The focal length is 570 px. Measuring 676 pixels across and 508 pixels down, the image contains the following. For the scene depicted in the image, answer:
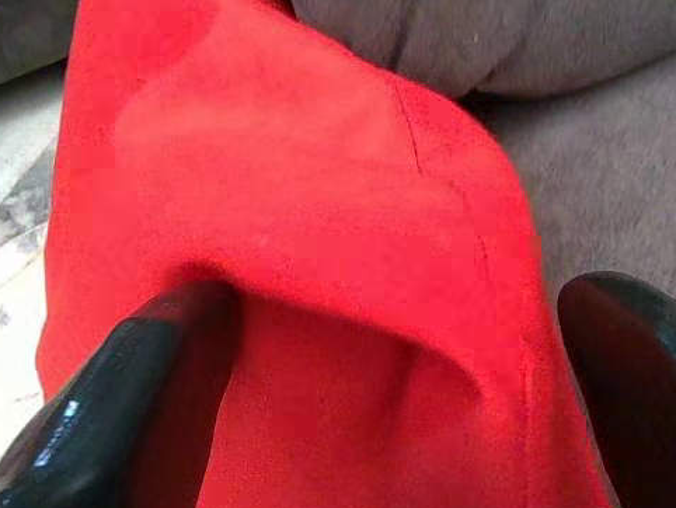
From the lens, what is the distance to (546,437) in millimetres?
81

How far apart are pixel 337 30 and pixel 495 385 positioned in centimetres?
9.5

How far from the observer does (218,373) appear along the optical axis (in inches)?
3.60

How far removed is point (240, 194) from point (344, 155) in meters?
0.021

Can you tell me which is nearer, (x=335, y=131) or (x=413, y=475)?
(x=413, y=475)

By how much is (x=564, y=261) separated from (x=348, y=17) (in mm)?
76

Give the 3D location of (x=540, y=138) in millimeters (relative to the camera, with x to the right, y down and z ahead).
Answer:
(53, -30, 145)

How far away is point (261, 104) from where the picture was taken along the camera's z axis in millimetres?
123

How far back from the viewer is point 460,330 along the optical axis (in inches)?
3.16

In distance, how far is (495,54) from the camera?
13.1cm

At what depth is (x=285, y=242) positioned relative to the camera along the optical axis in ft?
0.293

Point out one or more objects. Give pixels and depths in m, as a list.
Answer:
- red cloth [333,258]: 0.086 m

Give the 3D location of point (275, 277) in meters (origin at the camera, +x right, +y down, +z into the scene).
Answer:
(-0.010, 0.004, 0.089)

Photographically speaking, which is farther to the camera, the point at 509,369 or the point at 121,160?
the point at 121,160

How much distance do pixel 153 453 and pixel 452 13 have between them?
0.108 meters

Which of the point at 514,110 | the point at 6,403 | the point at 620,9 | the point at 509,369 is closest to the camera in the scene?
the point at 509,369

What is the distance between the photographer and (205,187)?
0.344 feet

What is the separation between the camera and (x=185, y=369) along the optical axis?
0.075 meters
